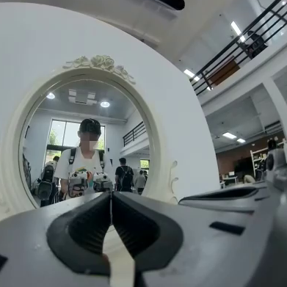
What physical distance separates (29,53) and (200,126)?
1070 millimetres

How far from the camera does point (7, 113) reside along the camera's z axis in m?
0.149

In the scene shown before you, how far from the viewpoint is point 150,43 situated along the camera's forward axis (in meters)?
3.465

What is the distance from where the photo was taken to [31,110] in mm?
208

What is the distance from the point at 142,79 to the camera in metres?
0.535

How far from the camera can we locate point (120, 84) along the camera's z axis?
42.7cm

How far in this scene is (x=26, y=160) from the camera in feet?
0.607

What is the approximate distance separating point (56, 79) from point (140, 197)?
429mm

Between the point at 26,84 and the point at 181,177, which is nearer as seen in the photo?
the point at 26,84

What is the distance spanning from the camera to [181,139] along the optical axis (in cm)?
55.6

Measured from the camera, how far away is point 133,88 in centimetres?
42.9

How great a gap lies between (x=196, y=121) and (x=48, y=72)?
0.866 metres

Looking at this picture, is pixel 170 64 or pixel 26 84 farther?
pixel 170 64

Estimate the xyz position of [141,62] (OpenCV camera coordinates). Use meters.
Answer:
(0.014, -0.509, 0.616)

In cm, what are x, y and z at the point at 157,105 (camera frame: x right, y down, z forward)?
(7.5, -17.6, 52.6)

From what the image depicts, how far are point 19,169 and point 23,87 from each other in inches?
10.46

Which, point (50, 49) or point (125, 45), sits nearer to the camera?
point (50, 49)
